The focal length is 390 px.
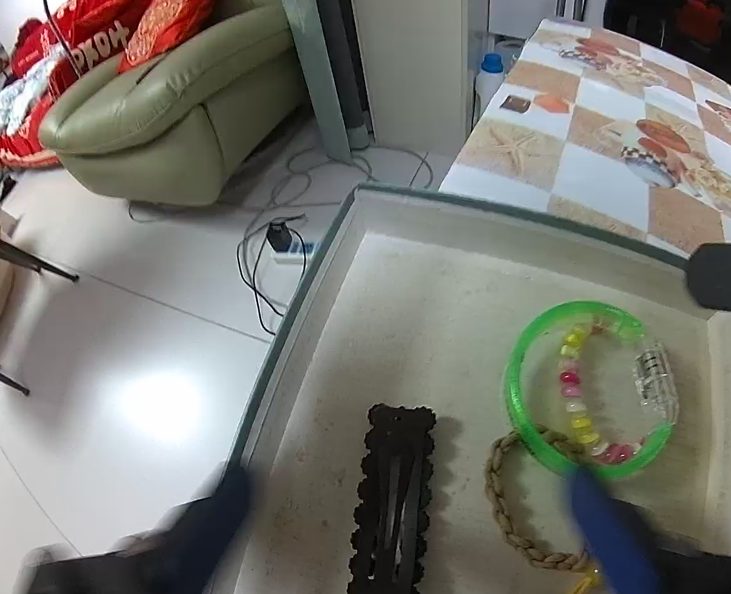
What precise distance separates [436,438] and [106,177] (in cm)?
123.2

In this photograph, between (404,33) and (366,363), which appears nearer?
(366,363)

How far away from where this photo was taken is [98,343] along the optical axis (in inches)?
37.56

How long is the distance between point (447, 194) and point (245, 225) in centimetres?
95.7

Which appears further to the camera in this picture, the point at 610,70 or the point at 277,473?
the point at 610,70

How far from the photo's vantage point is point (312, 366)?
0.575 ft

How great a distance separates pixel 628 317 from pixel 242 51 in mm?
837

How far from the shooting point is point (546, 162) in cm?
22.7

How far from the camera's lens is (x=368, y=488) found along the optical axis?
0.14 metres

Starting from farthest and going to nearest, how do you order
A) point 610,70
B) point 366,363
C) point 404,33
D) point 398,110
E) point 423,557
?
point 398,110, point 404,33, point 610,70, point 366,363, point 423,557

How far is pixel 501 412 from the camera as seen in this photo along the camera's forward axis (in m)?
0.15

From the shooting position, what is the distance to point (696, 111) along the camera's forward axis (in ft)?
0.83

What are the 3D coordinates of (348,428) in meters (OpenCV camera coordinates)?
(-0.008, 0.055, 0.157)

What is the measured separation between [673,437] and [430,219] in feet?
0.53

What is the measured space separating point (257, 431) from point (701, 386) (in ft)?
0.70

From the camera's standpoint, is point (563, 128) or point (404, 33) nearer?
point (563, 128)

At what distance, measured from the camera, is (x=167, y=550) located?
0.06m

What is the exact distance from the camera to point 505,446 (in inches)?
5.40

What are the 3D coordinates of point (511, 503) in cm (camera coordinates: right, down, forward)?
(5.6, 8.0, 12.7)

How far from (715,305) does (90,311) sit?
1378 mm

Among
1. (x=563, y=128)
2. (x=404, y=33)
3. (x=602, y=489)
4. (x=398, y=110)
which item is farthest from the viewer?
(x=398, y=110)

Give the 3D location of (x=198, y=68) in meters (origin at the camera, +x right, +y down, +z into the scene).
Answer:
(-0.327, -0.447, 0.598)

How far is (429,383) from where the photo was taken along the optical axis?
0.531 ft
